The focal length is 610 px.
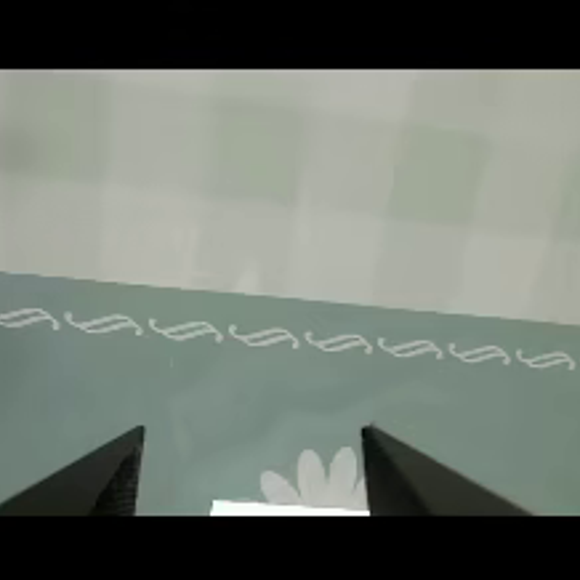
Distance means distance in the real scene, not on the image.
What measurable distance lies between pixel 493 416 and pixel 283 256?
0.450 ft

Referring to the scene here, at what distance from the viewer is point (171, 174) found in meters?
0.253

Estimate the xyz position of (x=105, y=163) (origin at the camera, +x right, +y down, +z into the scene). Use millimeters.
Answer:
(-75, -51, 247)

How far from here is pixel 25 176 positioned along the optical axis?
24.1 centimetres

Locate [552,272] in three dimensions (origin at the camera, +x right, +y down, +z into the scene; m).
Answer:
(0.123, -0.008, 0.299)

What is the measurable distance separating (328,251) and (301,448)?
98 mm

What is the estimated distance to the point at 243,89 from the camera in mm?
251

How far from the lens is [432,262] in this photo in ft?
0.937

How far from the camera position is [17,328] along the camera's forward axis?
0.255 metres

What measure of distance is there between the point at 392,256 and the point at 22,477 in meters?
0.199

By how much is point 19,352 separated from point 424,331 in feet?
0.606

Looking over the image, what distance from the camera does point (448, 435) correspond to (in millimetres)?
310

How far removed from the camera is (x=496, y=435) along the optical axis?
0.314 metres

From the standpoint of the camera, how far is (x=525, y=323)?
0.993 feet

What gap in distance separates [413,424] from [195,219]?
148 mm

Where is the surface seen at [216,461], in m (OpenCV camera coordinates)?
(-0.035, 0.083, 0.289)

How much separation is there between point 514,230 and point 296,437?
140 millimetres

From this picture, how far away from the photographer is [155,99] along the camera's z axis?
245 millimetres
